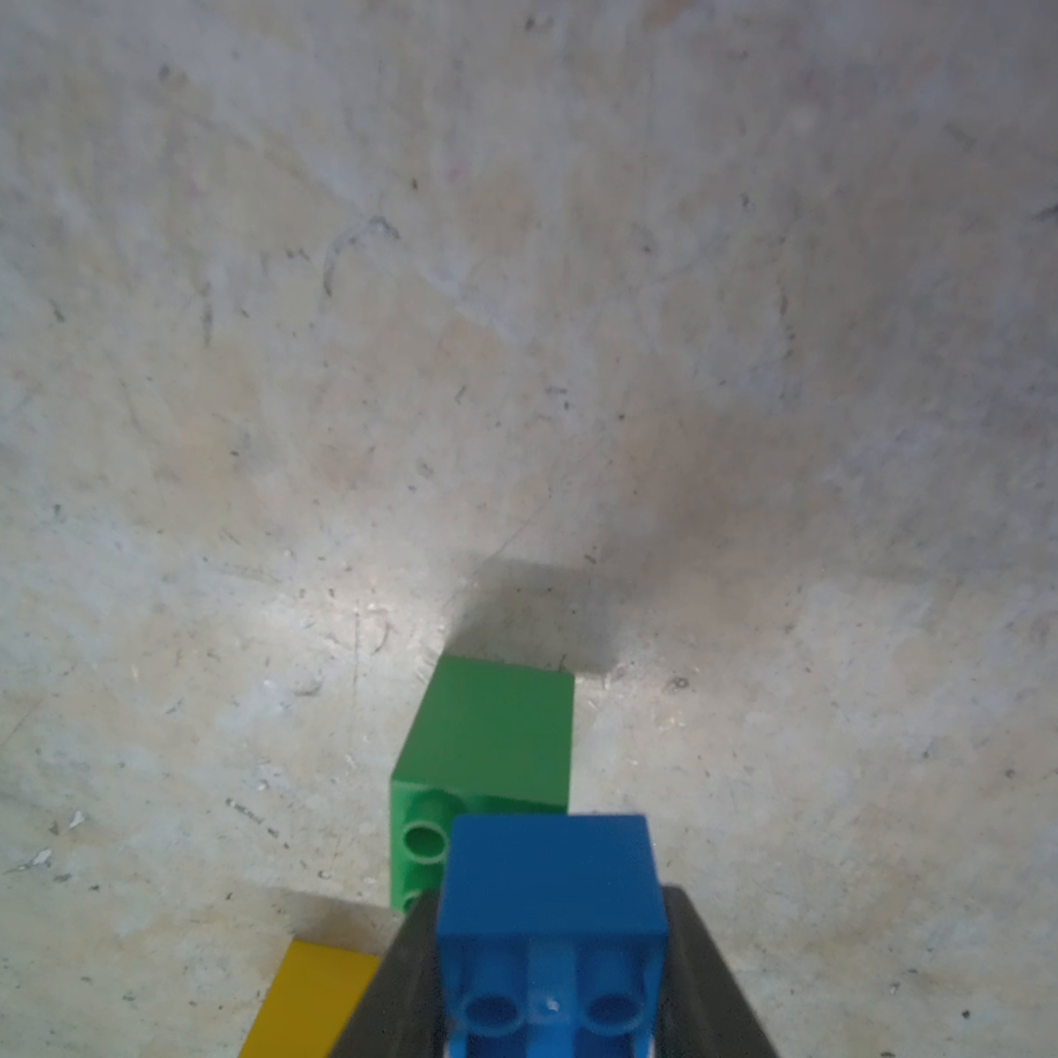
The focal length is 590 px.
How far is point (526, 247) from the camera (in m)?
0.106
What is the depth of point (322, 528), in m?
0.131
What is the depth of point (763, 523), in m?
0.123
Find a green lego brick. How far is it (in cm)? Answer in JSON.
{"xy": [488, 751], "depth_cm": 11.4}
